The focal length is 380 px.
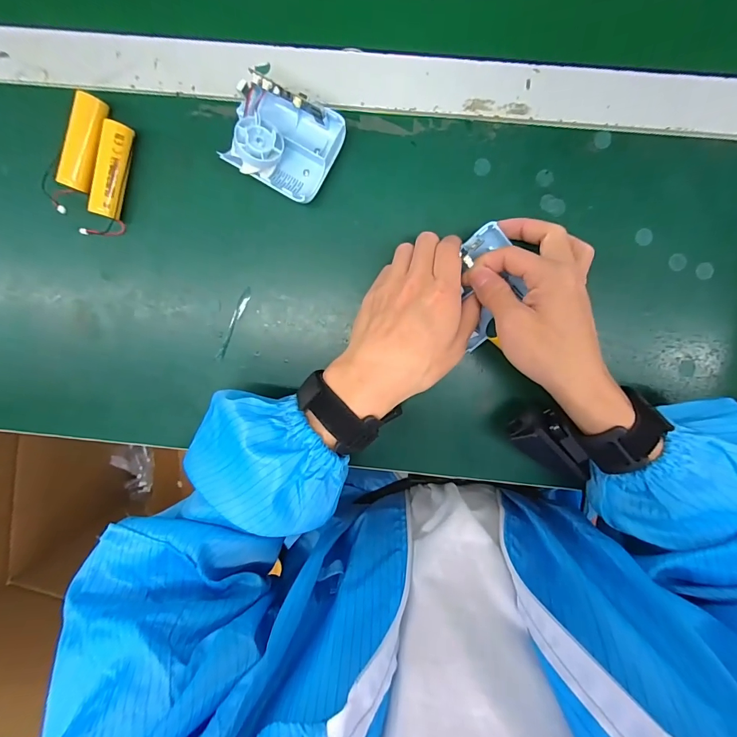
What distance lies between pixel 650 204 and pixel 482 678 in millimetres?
352

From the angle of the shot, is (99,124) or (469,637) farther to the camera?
(99,124)

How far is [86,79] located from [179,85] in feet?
0.26

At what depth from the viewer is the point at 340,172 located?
0.32 meters

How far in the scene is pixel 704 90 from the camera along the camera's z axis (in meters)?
0.29

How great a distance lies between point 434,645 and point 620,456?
163 millimetres

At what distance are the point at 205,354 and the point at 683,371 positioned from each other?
40.7cm

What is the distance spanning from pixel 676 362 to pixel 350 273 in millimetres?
283

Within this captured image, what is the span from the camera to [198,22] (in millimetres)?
1100

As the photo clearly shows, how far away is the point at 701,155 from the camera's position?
302 millimetres

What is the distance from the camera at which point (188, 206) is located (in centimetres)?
32.4

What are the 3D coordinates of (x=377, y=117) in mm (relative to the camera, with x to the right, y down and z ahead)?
(7, -202, 309)

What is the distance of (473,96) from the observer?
0.992 ft

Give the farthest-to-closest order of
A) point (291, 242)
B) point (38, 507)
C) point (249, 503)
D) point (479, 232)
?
point (38, 507) > point (291, 242) > point (479, 232) > point (249, 503)

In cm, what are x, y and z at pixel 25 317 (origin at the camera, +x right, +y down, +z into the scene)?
(-30.6, -4.6, 34.3)

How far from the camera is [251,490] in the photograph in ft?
0.81

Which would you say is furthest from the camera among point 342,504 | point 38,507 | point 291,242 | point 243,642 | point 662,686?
point 38,507

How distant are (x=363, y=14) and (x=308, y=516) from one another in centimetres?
160.2

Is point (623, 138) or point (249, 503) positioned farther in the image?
point (623, 138)

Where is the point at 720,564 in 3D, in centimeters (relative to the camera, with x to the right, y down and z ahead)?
(21.7, 12.1, 23.7)

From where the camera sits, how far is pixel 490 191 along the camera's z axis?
12.33 inches

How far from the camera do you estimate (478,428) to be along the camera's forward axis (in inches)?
13.37

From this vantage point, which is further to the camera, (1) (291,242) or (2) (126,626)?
(1) (291,242)
